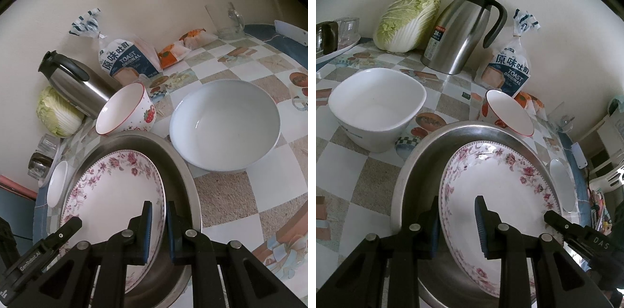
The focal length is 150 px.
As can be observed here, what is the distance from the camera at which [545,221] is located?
17.4cm

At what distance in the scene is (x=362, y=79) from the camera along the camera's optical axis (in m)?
0.136

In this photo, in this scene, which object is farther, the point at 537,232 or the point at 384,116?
the point at 384,116

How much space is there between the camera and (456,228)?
0.124m

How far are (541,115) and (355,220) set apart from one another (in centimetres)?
59.1

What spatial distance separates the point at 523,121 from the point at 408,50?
0.356 meters

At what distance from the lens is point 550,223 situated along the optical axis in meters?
0.157

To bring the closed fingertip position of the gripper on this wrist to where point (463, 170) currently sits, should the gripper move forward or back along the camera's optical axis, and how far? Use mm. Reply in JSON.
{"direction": "forward", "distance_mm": 34}

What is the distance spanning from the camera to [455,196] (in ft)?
0.465

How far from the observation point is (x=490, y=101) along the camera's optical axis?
0.260 metres

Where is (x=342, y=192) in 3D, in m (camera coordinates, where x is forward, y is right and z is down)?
(0.110, -0.139, 0.040)

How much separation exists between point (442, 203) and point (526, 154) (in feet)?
0.527

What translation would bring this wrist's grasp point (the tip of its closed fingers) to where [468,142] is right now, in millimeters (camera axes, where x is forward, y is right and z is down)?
(43, 9, -56)

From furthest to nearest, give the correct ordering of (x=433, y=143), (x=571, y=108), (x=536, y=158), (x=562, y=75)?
(x=571, y=108), (x=562, y=75), (x=536, y=158), (x=433, y=143)

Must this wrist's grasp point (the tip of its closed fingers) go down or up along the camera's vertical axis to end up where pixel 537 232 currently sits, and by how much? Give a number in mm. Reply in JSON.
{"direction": "down", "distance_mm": 63}

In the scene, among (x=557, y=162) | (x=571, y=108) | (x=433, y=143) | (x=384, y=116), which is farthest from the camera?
(x=571, y=108)

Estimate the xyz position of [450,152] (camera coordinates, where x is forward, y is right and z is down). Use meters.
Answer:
(0.151, -0.020, -0.001)

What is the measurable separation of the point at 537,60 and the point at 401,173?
544 millimetres

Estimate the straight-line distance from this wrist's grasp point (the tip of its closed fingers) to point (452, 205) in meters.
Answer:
0.011

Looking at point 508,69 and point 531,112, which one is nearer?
point 508,69

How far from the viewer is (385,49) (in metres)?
0.267

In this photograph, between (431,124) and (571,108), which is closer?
(431,124)

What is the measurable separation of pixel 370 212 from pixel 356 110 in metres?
0.142

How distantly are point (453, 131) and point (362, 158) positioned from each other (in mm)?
116

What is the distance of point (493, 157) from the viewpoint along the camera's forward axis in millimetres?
194

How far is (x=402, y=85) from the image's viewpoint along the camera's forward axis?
0.543ft

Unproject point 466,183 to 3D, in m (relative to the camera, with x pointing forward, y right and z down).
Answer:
(0.159, -0.004, 0.033)
